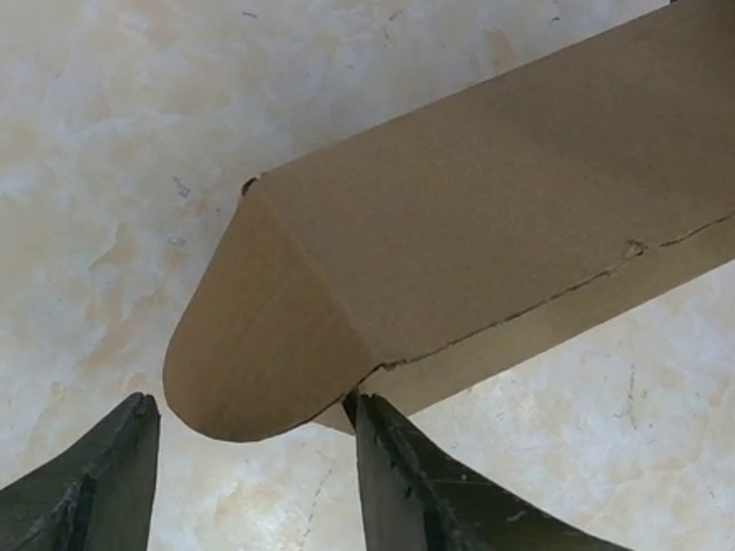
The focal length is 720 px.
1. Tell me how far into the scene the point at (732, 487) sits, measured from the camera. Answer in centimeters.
It's roughly 38.9 cm from the lens.
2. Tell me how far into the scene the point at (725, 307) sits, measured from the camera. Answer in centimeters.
It's roughly 39.9 cm from the lens.
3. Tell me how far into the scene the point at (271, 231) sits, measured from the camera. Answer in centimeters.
It's roughly 14.7 cm from the lens.
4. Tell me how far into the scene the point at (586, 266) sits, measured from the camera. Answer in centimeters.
It's roughly 14.1 cm from the lens.
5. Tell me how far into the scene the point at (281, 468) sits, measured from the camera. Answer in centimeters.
It's roughly 32.9 cm from the lens.
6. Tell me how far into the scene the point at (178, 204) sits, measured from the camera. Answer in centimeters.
It's roughly 33.0 cm from the lens.
